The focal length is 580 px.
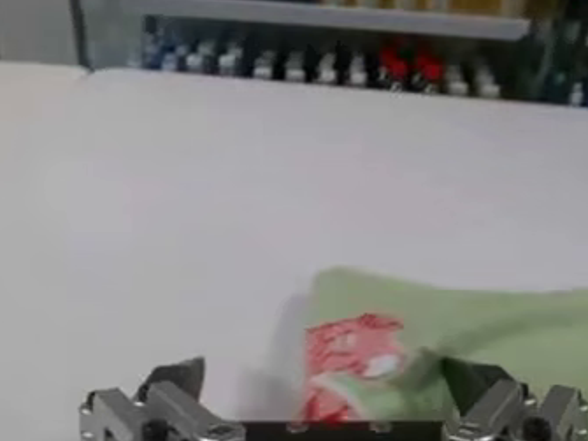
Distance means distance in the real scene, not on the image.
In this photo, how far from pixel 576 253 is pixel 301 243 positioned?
17.8 cm

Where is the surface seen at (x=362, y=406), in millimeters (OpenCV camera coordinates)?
(29, 79, 245)

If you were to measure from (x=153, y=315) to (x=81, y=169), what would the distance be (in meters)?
0.168

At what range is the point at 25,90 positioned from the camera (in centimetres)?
53.3

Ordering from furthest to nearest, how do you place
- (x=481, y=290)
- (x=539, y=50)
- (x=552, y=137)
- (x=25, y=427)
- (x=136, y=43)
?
(x=136, y=43)
(x=539, y=50)
(x=552, y=137)
(x=481, y=290)
(x=25, y=427)

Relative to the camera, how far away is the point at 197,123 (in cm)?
49.3

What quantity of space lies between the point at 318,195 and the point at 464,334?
0.153 meters

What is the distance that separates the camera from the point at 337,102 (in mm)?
545

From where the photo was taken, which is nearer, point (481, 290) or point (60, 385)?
point (60, 385)

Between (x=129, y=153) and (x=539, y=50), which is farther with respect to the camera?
(x=539, y=50)

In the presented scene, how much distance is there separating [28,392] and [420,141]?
354 millimetres

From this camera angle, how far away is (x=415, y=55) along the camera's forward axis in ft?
4.420

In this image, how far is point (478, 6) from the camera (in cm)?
121.6

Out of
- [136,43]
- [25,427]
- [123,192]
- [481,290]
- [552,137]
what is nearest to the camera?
[25,427]

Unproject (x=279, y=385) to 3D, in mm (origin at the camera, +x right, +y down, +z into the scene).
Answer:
(-7, 77, 271)

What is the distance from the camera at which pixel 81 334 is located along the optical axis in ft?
0.950

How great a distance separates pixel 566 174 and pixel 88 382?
0.378 meters

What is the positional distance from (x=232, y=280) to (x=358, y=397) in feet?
0.367

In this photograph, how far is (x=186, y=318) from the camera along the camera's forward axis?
303mm

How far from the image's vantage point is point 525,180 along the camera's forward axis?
44.6 cm

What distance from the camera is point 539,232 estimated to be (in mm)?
389

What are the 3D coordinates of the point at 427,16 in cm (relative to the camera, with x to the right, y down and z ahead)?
(27.7, -42.1, 120.4)

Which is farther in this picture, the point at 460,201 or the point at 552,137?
the point at 552,137
